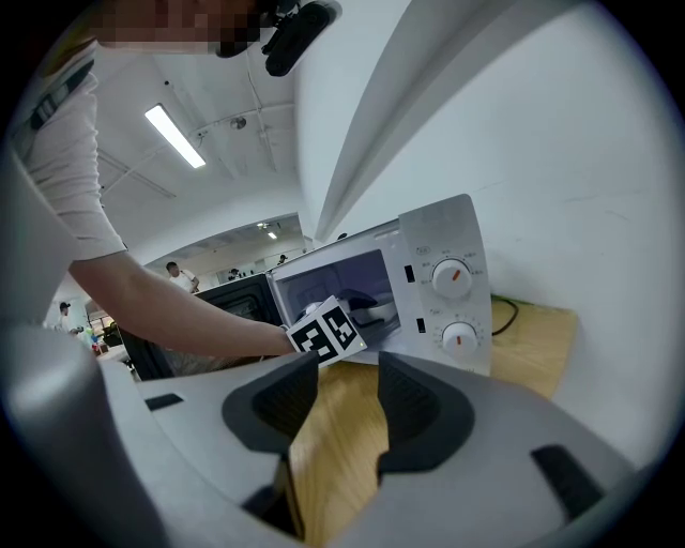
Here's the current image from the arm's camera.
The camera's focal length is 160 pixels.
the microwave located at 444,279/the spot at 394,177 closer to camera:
The microwave located at 444,279.
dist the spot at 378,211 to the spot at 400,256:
78.2 centimeters.
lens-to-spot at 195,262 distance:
394.9 centimeters.
